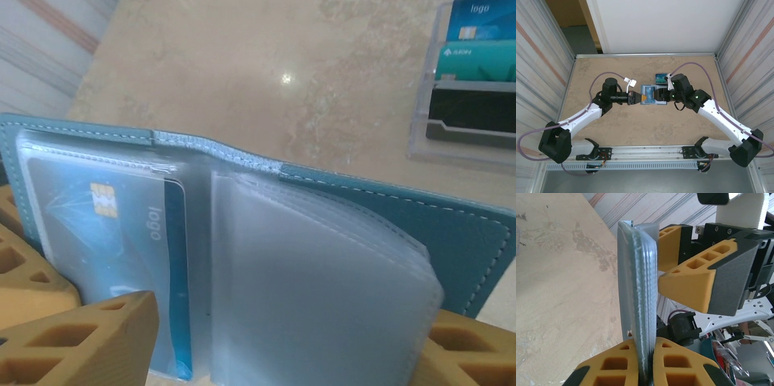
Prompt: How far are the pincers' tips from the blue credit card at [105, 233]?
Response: From the end effector fingertips to the blue credit card at [105, 233] it is 5.4 centimetres.

